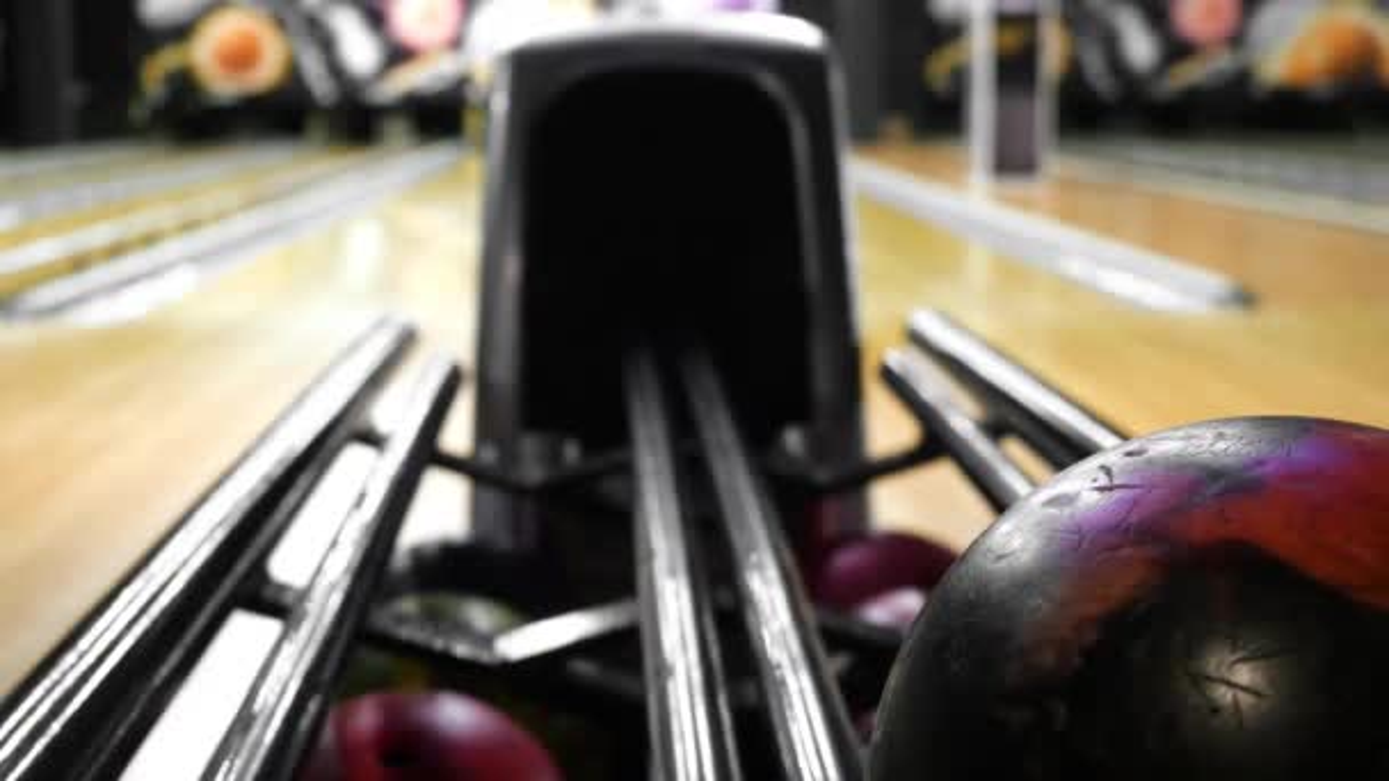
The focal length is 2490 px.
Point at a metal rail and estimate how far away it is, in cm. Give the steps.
Position in the image: (1015, 393)
Edges: (912, 318), (1097, 451)
Span in the image = √((1097 − 912)² + (451 − 318)²) = 228 px
Physical span ≈ 25.4 cm
Depth = focal length × physical span ÷ span in the image = 2490 × 25.4 ÷ 228 = 277.4 cm
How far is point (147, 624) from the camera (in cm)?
233.1
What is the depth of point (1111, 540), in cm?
193.3
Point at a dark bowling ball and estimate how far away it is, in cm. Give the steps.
Position in the image: (878, 567)
Edges: (812, 583), (951, 551)
Span in the image = √((951 − 812)² + (583 − 551)²) = 143 px
Physical span ≈ 19.4 cm
Depth = focal length × physical span ÷ span in the image = 2490 × 19.4 ÷ 143 = 337.8 cm
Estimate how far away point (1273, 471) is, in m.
1.941
